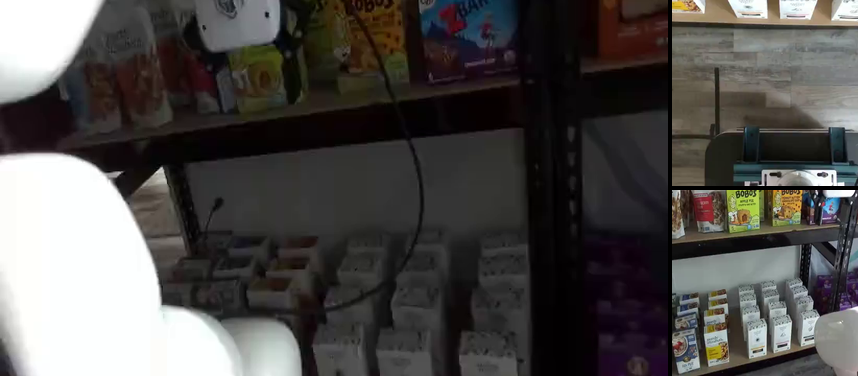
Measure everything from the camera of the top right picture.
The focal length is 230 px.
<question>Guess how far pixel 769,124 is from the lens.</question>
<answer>Approximately 993 mm</answer>
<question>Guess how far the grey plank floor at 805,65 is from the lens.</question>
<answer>Approximately 986 mm</answer>
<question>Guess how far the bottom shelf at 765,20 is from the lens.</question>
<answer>Approximately 934 mm</answer>
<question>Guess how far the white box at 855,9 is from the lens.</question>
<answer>Approximately 785 mm</answer>
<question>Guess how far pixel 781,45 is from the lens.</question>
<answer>Approximately 998 mm</answer>
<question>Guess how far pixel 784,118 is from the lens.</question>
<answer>Approximately 987 mm</answer>
